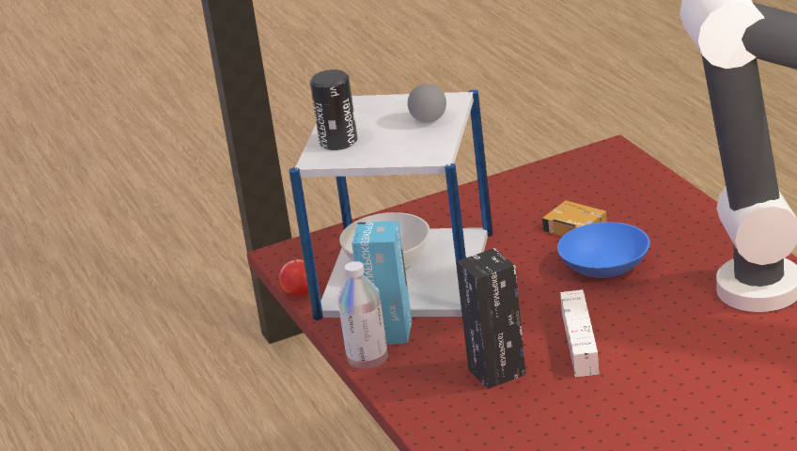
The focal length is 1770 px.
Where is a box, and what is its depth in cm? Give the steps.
Location: (385, 274)
Endpoints: (373, 221), (390, 343)
Apparent size = √((390 − 373)² + (343 − 221)²) = 123 px
Actual size ≈ 21.0 cm
Depth = focal length × actual size ÷ apparent size = 1770 × 21.0 ÷ 123 = 302.2 cm
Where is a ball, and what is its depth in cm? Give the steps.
Location: (427, 102)
Endpoints: (407, 103), (445, 103)
Apparent size = 445 − 407 = 38 px
Actual size ≈ 6.5 cm
Depth = focal length × actual size ÷ apparent size = 1770 × 6.5 ÷ 38 = 302.8 cm
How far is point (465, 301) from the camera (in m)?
2.777
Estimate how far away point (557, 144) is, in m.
5.450
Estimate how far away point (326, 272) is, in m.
3.191
